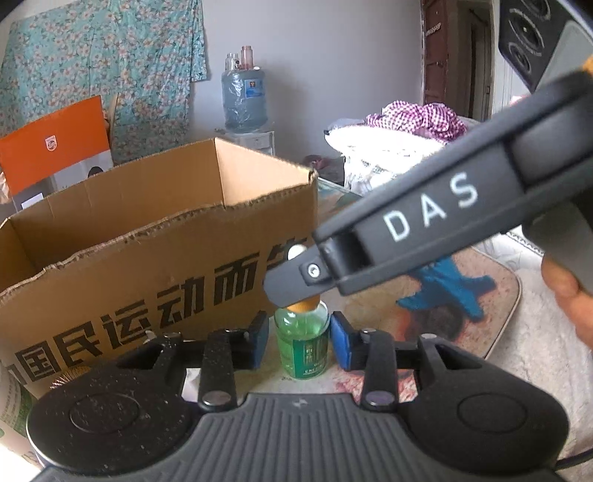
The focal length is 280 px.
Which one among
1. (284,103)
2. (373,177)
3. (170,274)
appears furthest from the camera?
(284,103)

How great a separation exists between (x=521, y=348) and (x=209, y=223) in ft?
0.95

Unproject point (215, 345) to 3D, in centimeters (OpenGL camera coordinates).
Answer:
(-2.9, -3.3, -9.2)

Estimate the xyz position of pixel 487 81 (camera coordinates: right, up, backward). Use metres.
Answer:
(2.474, 2.243, -2.441)

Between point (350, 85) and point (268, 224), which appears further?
point (350, 85)

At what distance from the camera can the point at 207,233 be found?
0.16 metres

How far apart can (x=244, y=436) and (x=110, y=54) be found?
6.058 feet

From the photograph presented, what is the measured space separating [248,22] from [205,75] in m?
0.48

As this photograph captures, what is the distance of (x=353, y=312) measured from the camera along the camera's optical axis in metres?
0.23

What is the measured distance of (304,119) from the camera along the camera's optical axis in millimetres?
1936

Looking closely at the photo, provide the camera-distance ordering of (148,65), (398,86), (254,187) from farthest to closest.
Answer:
1. (398,86)
2. (148,65)
3. (254,187)

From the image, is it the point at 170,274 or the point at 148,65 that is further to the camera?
the point at 148,65

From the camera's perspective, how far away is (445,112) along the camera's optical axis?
0.51 meters

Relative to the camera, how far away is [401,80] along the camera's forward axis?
88.59 inches

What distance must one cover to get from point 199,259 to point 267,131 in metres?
1.62

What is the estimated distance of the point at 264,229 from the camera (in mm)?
181

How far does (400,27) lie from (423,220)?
306.8 cm

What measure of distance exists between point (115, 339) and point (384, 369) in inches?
6.62

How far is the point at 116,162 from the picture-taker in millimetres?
1347

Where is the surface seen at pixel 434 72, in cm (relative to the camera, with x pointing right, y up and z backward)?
(136.8, 181.0, -208.4)

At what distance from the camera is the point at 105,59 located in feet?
3.24

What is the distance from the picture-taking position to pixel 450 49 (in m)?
1.72

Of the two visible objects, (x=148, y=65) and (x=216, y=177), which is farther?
(x=148, y=65)
